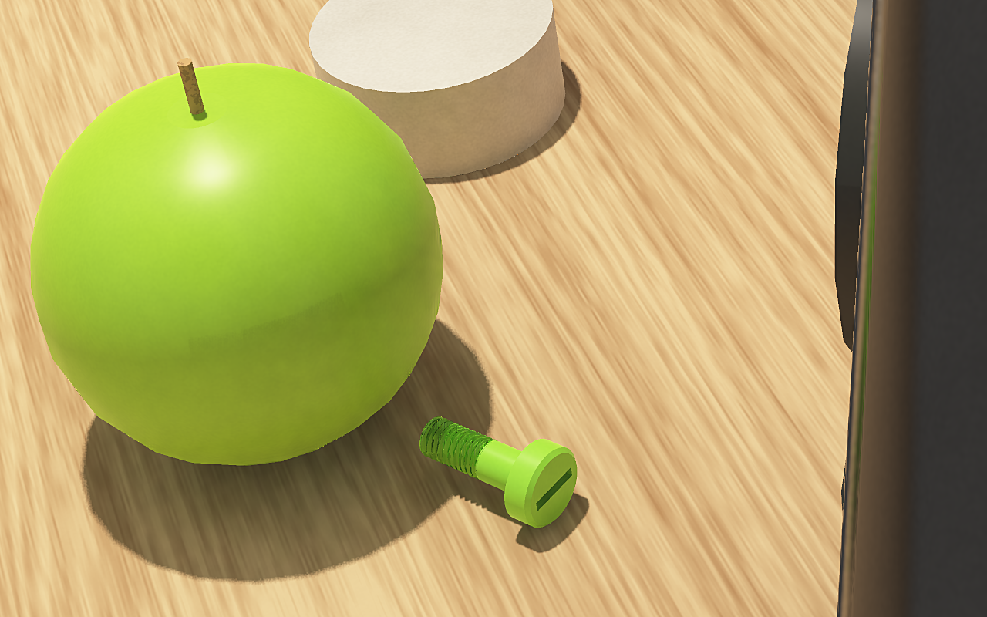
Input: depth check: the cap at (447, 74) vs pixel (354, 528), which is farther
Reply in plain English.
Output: The cap at (447, 74).
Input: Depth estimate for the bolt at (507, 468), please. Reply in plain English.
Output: Its depth is about 411 millimeters.
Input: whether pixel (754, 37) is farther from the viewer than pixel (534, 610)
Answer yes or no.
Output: Yes.
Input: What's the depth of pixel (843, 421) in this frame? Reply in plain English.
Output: I'd estimate 424 millimeters.
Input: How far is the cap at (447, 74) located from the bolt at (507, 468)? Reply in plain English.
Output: Straight line: 110 millimeters.
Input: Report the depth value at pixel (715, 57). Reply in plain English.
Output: Roughly 520 millimeters.
